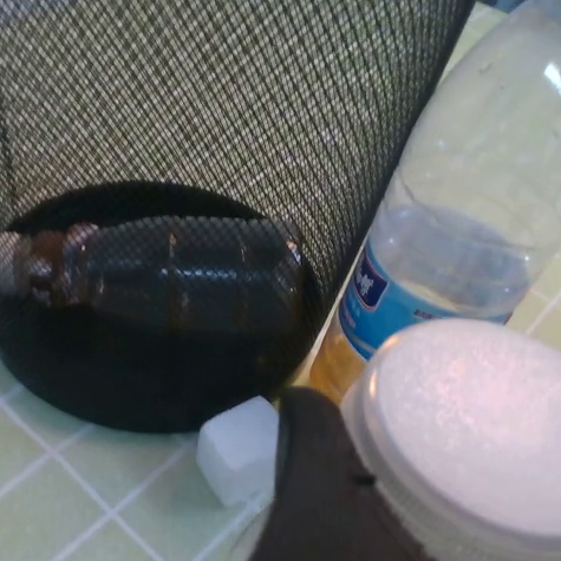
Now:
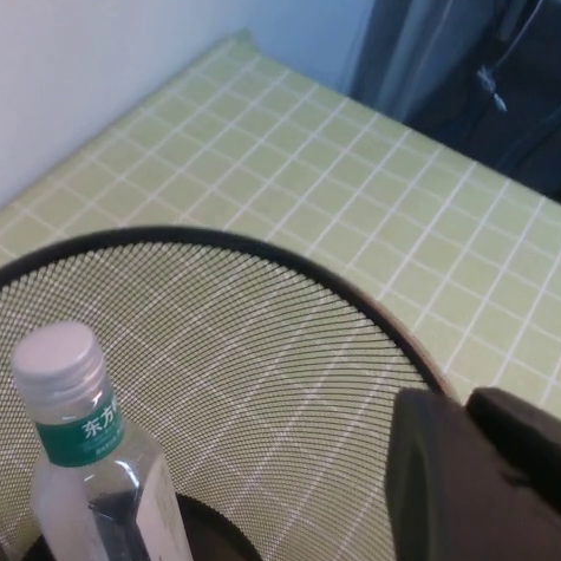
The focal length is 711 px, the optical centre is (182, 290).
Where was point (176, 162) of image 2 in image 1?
out of view
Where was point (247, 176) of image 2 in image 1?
out of view
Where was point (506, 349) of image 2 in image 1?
out of view
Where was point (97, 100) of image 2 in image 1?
out of view
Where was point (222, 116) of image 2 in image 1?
out of view
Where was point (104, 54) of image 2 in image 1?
out of view
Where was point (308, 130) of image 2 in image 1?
out of view
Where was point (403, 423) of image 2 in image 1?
on the gripper
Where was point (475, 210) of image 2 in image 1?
out of view
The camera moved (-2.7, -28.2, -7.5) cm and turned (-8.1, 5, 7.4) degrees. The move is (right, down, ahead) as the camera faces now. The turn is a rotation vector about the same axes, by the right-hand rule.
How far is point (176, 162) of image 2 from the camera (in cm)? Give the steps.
In image 1: out of view, so can't triangulate
Estimated depth ~ 67.8 cm
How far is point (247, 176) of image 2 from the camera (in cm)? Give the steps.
In image 1: out of view, so can't triangulate
Estimated depth ~ 67.5 cm
